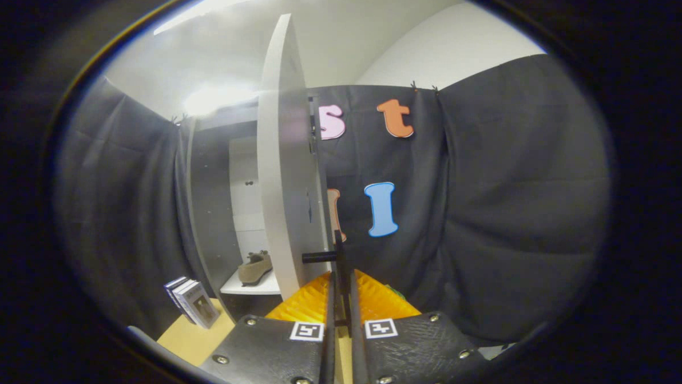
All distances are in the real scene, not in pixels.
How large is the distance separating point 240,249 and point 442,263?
42.34 inches

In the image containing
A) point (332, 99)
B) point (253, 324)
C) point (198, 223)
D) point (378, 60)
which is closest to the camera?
point (253, 324)

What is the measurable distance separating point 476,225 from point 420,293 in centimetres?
65.2

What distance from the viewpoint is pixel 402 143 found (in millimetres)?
930

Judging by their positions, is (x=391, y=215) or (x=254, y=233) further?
(x=391, y=215)

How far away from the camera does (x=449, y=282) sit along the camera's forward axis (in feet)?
2.82

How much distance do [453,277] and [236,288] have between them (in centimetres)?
106.8

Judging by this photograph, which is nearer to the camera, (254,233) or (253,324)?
(253,324)

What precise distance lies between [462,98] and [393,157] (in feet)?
1.86

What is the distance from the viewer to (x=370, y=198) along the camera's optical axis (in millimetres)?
939

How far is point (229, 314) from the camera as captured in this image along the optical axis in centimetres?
38.9

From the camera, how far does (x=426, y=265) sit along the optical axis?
38.31 inches

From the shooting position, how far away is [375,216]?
94.6 centimetres

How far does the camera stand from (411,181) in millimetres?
943

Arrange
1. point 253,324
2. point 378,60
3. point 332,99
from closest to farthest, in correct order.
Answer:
1. point 253,324
2. point 332,99
3. point 378,60

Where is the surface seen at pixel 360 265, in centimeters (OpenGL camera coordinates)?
(10.9, -46.0, -95.5)

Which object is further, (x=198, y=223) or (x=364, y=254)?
(x=364, y=254)

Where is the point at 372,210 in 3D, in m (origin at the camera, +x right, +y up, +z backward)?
(0.162, -0.110, -0.943)

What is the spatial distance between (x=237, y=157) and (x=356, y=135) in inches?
22.48

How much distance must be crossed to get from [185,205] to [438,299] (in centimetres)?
169.2

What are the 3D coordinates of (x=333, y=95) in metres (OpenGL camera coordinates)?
(-0.041, 0.580, -0.866)

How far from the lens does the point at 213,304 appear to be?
0.64m

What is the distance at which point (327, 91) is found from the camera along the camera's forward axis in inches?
33.77
